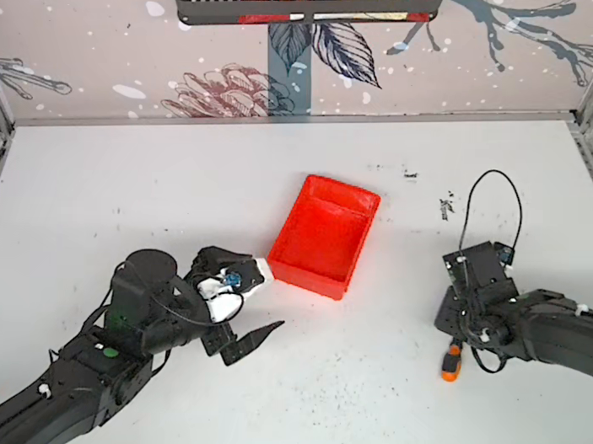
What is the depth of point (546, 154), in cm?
119.1
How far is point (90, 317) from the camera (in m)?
0.67
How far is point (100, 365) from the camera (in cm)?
62.0
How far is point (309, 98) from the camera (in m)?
1.25
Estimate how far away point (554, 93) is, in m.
1.22
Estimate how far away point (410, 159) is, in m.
1.19
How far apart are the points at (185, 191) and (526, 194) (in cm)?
62.6
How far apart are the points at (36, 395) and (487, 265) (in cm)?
52.8
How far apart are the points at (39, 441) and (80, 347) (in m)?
0.12
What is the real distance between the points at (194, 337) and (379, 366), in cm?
32.9
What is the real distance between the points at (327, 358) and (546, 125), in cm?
67.7
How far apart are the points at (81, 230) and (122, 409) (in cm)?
48.1
